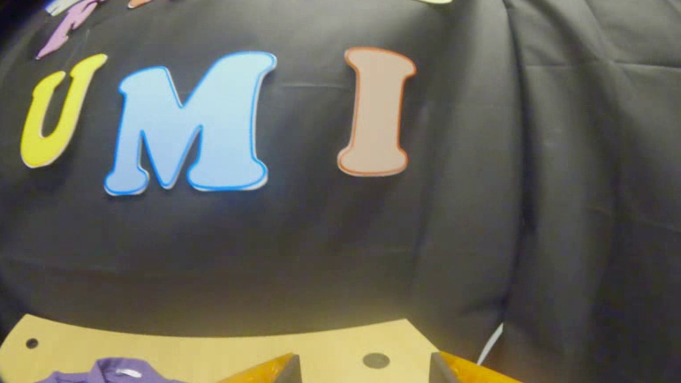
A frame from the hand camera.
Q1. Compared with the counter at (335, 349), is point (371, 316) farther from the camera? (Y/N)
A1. Y.

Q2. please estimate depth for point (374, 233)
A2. 593 millimeters.

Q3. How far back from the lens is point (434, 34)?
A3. 626 millimeters.

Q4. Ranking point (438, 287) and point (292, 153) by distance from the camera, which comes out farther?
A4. Point (438, 287).

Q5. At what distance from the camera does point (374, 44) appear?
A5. 583 millimeters.

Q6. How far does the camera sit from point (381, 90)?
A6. 575 millimeters.

